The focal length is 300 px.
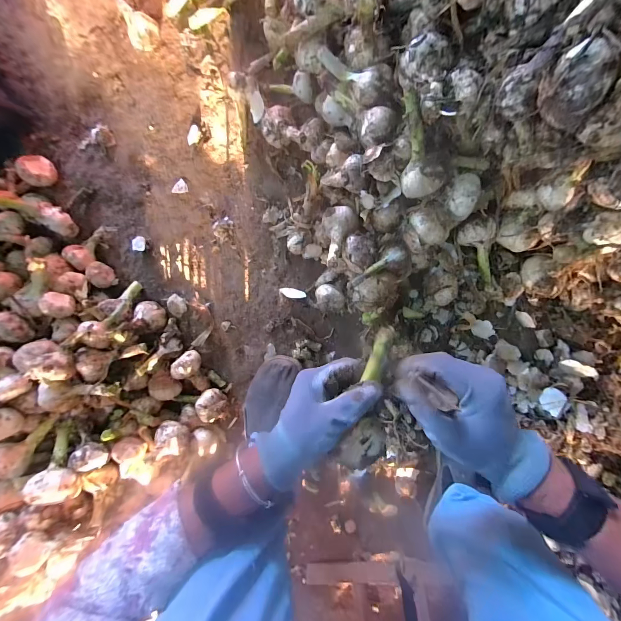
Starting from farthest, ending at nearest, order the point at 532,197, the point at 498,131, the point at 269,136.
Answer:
1. the point at 269,136
2. the point at 532,197
3. the point at 498,131

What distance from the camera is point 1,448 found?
427 millimetres

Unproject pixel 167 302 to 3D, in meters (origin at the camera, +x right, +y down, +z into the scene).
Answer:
(-0.258, -0.014, 0.541)

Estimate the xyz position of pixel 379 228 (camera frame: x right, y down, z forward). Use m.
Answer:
(0.095, -0.114, 0.415)

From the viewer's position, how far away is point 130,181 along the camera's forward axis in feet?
1.740

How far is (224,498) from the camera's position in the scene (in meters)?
0.263

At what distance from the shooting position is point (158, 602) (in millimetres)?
240

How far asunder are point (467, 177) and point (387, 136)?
110 mm

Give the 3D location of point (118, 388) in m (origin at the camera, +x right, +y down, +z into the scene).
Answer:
(-0.306, 0.124, 0.477)

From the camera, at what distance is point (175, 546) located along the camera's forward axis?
0.804 ft

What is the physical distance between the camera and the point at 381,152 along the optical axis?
1.211 feet

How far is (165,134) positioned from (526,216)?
58.1cm

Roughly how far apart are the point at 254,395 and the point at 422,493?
33.5 cm

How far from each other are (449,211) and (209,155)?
1.307 feet

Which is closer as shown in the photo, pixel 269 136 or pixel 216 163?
pixel 269 136

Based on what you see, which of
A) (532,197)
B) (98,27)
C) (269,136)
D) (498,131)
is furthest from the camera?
(98,27)

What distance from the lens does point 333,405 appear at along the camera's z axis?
0.258 m

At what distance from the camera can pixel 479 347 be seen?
463 millimetres

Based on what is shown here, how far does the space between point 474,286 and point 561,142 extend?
194 millimetres

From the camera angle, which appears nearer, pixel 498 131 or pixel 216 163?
pixel 498 131

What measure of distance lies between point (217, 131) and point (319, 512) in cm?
70.0

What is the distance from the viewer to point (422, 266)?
0.422m

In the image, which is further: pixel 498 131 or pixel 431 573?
pixel 431 573
